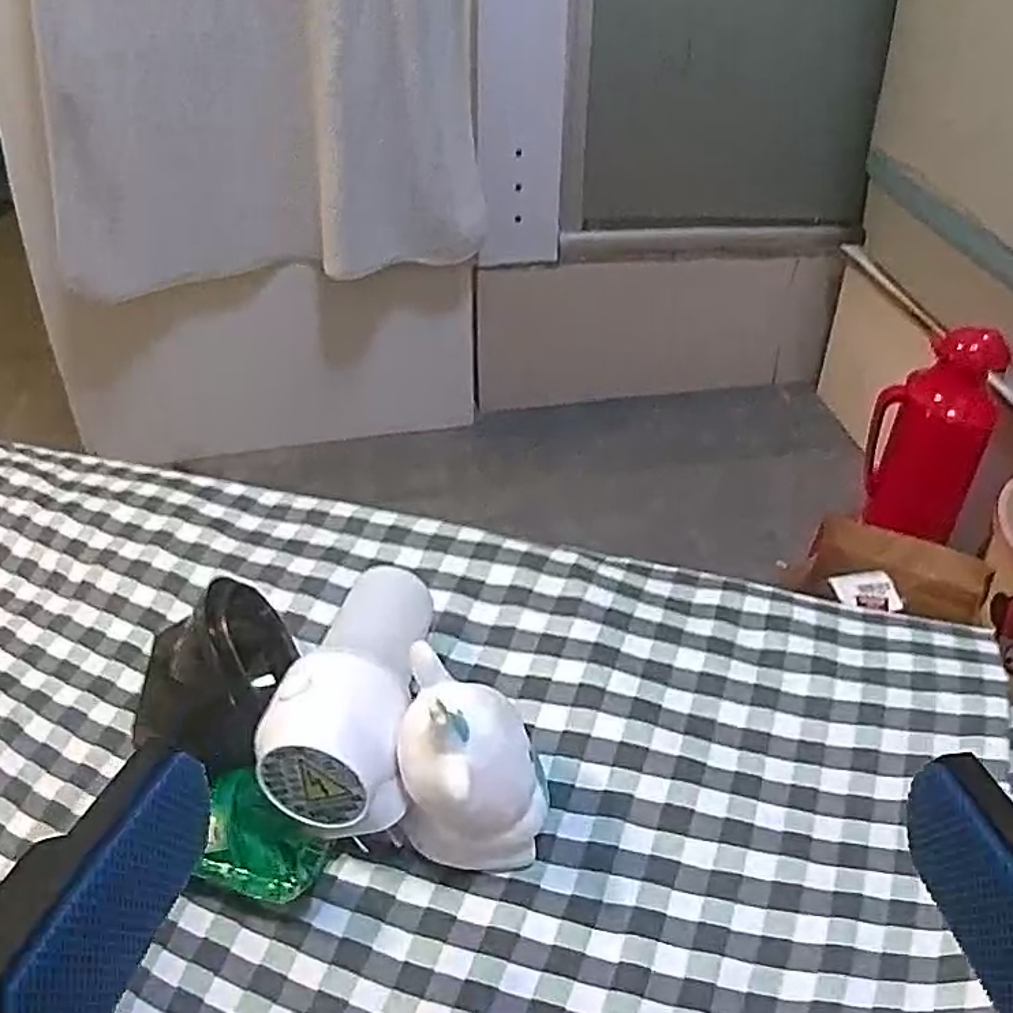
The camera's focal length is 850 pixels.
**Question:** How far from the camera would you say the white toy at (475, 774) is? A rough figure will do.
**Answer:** about 22 cm

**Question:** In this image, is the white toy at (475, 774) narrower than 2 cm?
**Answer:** no

